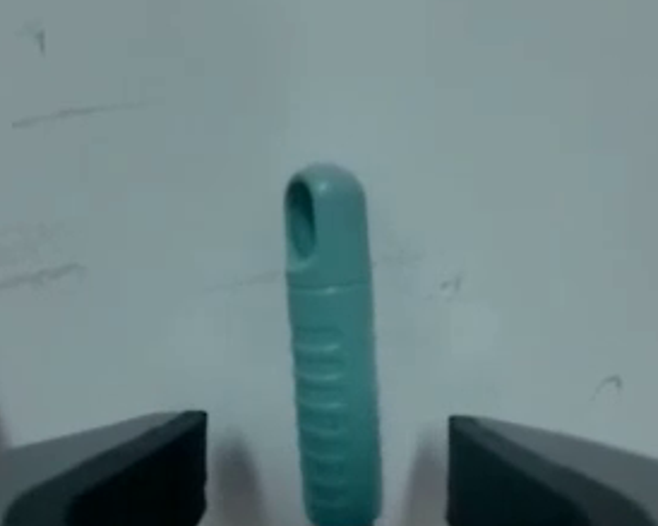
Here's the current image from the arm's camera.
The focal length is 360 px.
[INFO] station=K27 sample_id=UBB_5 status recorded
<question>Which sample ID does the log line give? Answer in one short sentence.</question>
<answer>The sample ID is UBB_5.</answer>
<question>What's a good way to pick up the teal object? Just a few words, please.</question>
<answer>Grip gently across its ribbed sides.</answer>
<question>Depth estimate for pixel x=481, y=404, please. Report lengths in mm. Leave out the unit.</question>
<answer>135</answer>
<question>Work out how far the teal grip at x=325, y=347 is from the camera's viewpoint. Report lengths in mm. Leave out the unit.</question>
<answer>90</answer>
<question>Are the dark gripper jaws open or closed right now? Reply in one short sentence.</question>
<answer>The jaws are open.</answer>
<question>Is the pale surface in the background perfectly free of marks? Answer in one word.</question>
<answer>No</answer>
